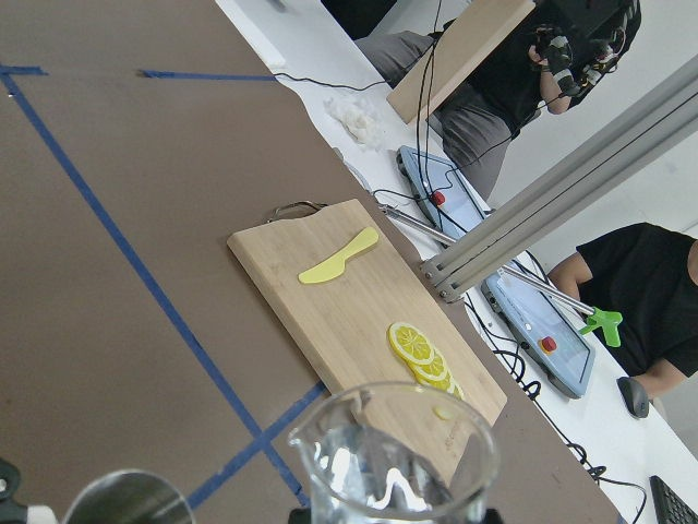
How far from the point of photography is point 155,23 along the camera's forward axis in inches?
25.70

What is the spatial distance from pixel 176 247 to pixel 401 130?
0.92 m

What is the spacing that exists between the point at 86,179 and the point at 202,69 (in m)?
0.28

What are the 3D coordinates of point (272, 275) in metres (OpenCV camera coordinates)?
(-0.077, 0.015, 0.496)

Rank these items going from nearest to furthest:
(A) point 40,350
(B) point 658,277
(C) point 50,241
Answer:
(A) point 40,350
(C) point 50,241
(B) point 658,277

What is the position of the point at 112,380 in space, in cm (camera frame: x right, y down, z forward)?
(-16.9, 8.5, 35.9)

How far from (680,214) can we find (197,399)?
241.6cm

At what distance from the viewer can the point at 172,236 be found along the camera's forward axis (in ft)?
1.54

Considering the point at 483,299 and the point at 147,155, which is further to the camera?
the point at 483,299

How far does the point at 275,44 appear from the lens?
3.584 feet

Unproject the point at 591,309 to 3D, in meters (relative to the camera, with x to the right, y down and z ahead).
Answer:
(0.549, 0.112, 1.147)

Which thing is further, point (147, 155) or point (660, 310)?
point (660, 310)

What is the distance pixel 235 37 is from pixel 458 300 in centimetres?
51.8

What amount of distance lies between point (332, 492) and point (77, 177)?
42.8cm

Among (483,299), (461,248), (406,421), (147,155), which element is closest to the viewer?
(406,421)

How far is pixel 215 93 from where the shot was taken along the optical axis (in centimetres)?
64.8

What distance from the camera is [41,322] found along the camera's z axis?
35.0cm

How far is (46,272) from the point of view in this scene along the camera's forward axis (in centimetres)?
37.3

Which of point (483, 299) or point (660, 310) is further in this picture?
point (660, 310)

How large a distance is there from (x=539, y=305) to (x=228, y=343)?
33.73 inches

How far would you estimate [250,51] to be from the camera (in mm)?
774

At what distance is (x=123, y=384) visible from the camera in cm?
36.2

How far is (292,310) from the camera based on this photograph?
48.7 centimetres
